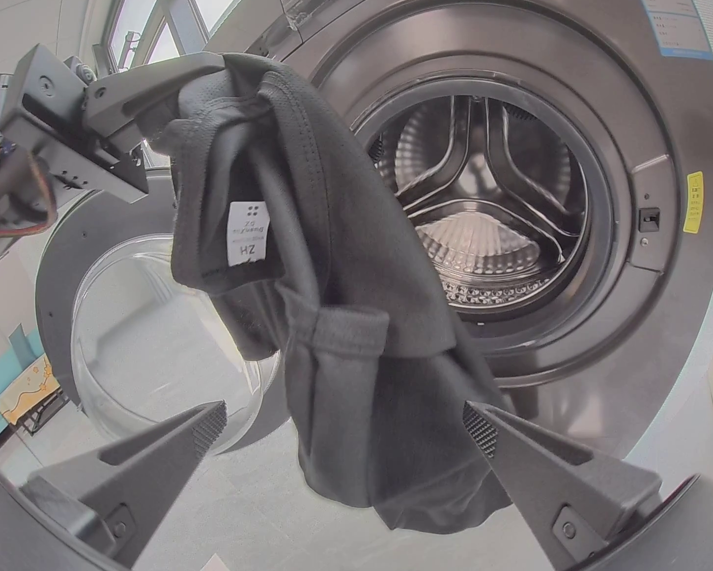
Which of the two, the spot at [297, 40] or the spot at [557, 383], is further from the camera?
The spot at [557, 383] lies farther out.
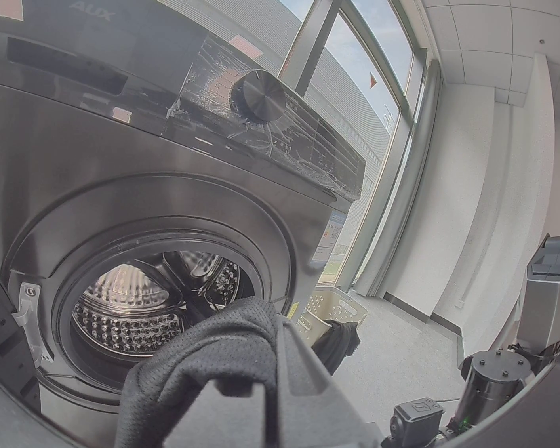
Which of the two, the spot at [431, 248] or the spot at [156, 240], is further from the camera?
The spot at [431, 248] lies farther out.
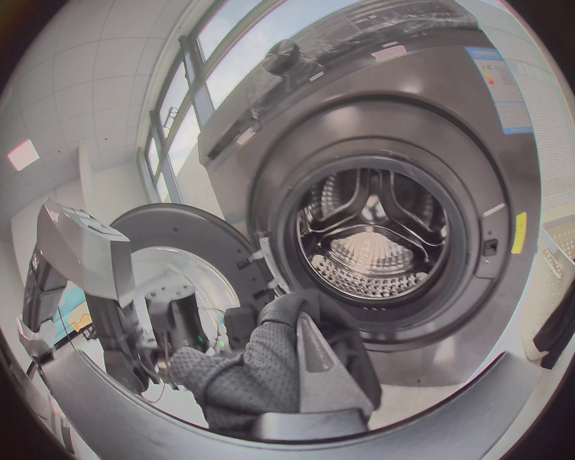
Which of the two, the spot at [296, 126] or the spot at [358, 175], is further from the camera?
The spot at [358, 175] lies farther out.
